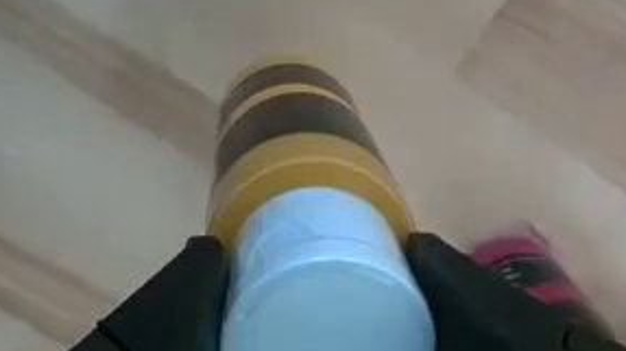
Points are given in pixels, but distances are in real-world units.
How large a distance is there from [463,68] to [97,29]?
0.107 m

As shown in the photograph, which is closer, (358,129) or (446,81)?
(358,129)

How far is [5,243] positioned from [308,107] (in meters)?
0.138

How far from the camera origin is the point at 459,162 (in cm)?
21.8

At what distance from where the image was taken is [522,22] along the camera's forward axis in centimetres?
20.5

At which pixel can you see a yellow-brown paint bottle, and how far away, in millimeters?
(304,158), 107 millimeters

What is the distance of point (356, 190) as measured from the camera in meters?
0.105

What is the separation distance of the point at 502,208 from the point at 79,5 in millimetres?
140

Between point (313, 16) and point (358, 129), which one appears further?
point (313, 16)

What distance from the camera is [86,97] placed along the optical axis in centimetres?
20.8

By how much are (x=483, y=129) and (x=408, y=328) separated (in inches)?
5.43

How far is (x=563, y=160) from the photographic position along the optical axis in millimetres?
219

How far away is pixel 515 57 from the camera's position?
0.683ft

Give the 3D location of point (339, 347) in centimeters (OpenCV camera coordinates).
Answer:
(0.3, 2.1, 8.6)

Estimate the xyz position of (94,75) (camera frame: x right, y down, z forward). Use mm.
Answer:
(-65, -30, 205)

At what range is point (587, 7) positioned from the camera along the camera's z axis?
0.204m

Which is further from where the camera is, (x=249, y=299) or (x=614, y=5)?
(x=614, y=5)

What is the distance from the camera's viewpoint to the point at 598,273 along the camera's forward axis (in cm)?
23.2
